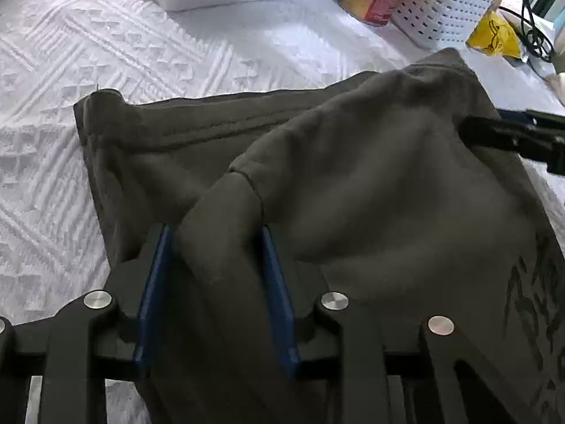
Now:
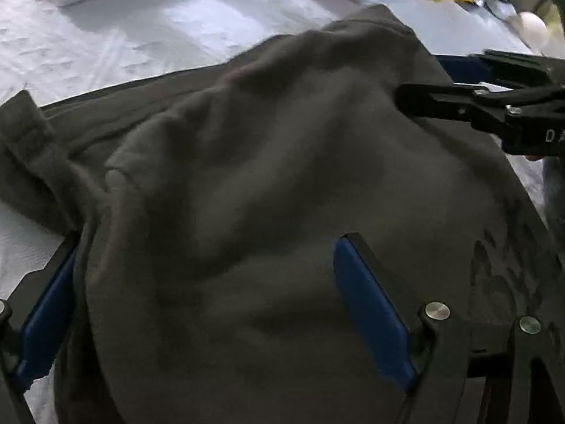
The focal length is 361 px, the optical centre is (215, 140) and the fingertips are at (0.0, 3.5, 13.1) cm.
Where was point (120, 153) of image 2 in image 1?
[244, 158]
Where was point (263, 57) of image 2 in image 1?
[360, 88]
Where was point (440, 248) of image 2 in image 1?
[485, 265]
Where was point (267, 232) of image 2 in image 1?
[360, 236]
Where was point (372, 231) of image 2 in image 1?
[436, 245]
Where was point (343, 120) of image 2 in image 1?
[419, 150]
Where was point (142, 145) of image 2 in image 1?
[265, 153]
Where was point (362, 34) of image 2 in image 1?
[436, 78]
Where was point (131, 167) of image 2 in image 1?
[255, 172]
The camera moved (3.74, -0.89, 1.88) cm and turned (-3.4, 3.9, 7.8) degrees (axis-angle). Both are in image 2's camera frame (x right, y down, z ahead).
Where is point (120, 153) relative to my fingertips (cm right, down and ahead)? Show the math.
In image 1: (244, 158)
Lens distortion: small
Corrected for the turn = (244, 158) rotated by (3.4, -3.9, -7.8) degrees = (220, 134)
Parallax in x = 220 - 120 = 100 px
Pixels from centre = 220 - 215 = 5 px
Depth = (focal length * move right - pixels from centre * move ahead) / parallax = (361 * 3.74 - 5 * 1.88) / 100 = (1350.14 - 9.4) / 100 = 1340.74 / 100 = 13.4 cm
Right of the camera = (x - centre x) * depth / focal length = (120 - 215) * 13.4 / 361 = -3.5 cm
Down from the camera = (y - centre y) * depth / focal length = (153 - 140) * 13.4 / 361 = 0.5 cm
Offset = (right, down, depth) - fingertips = (-3.5, 0.5, 13.4) - (0.0, 3.5, 13.1) = (-3.5, -3.0, 0.3) cm
Between the fingers? no
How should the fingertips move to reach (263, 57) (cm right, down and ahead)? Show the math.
In image 1: (360, 88)
Lens distortion: too large to triangulate
Estimated depth ~ 16.7 cm
Right of the camera = (x - centre x) * depth / focal length = (263 - 215) * 16.7 / 361 = 2.2 cm
Down from the camera = (y - centre y) * depth / focal length = (57 - 140) * 16.7 / 361 = -3.8 cm
Offset = (right, down, depth) - fingertips = (2.2, -3.8, 16.7) - (0.0, 3.5, 13.1) = (2.2, -7.3, 3.6) cm
Between the fingers? no
